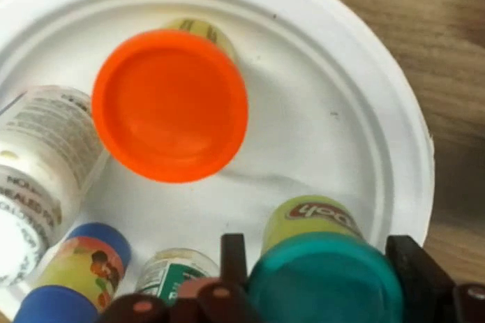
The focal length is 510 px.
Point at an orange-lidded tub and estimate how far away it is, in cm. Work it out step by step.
Position in the image: (170, 105)
Opposite edges: (149, 30), (191, 182)
Size in the image = sqrt((191 - 149)^2 + (182 - 30)^2) = 158 px
Real size: about 5.1 cm
Distance = focal length * real size / size in the image = 510 * 5.1 / 158 = 16.5 cm
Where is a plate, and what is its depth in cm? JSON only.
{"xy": [306, 123], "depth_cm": 21.8}
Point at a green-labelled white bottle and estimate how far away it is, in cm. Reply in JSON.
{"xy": [177, 269], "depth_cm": 23.8}
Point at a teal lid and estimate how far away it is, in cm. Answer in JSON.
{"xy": [324, 308], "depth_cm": 16.0}
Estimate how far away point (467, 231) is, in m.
0.237
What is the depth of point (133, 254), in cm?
25.7
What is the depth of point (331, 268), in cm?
15.7
